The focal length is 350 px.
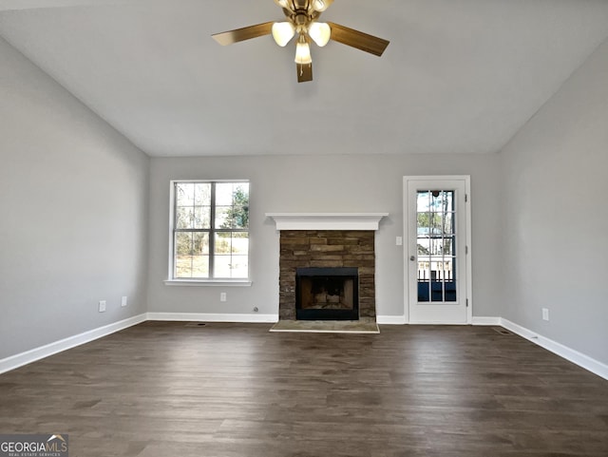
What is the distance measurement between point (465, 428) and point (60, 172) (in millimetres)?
4084

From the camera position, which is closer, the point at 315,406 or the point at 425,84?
the point at 315,406

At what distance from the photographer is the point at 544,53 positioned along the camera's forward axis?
3.07 meters

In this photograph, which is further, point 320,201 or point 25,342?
point 320,201

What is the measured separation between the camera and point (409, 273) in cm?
479

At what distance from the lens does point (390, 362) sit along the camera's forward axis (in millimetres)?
3211

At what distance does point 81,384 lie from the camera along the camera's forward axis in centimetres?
271

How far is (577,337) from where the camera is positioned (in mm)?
3211

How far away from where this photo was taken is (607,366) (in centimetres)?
283

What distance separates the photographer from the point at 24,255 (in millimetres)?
3168

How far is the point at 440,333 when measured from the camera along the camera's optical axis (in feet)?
13.9

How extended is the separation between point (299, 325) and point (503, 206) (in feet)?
10.1

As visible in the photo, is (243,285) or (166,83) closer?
(166,83)

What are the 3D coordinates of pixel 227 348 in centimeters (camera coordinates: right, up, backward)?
(-79, -124, -366)

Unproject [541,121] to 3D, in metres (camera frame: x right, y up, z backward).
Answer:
(2.54, 1.15, -3.78)

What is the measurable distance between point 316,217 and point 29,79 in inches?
131

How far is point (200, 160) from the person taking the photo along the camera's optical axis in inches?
201

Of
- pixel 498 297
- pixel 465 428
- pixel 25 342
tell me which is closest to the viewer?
pixel 465 428

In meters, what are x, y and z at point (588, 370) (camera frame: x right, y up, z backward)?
(2.42, -1.20, -3.01)

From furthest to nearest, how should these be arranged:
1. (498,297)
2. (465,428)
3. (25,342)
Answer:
(498,297)
(25,342)
(465,428)

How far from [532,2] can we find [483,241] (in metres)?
2.89

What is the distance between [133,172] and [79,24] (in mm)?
2105

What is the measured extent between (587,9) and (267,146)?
340cm
